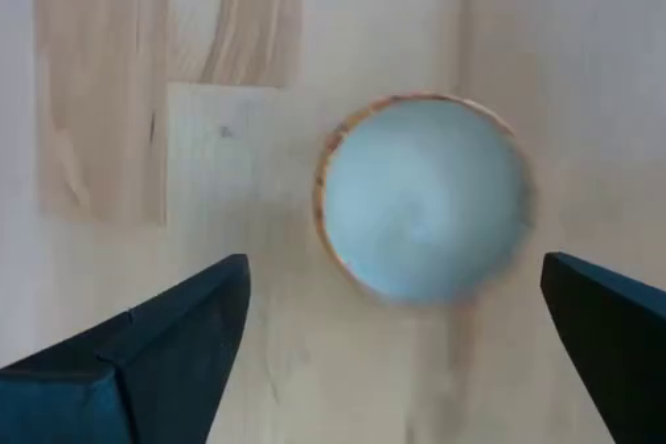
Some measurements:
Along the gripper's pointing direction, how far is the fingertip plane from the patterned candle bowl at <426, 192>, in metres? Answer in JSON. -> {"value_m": 0.036}
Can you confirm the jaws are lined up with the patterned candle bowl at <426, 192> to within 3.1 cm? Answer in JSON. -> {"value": true}
